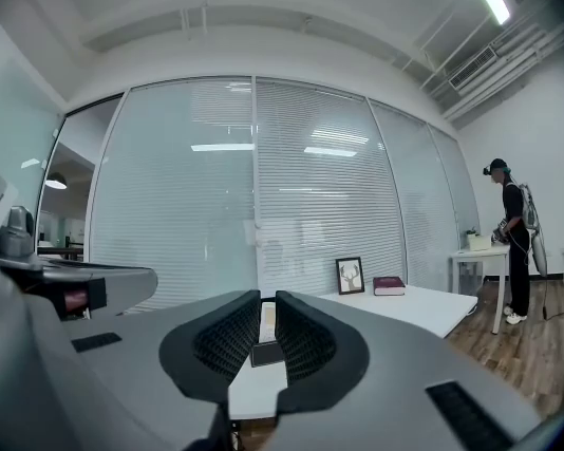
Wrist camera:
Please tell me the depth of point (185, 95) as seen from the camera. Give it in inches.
34.8 inches

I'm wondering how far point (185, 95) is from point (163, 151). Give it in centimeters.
54.4 centimeters

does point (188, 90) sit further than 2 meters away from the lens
No

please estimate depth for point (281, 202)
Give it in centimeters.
93.2 centimeters

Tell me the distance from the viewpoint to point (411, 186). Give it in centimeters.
121.0 centimeters

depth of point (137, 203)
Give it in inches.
29.1 inches

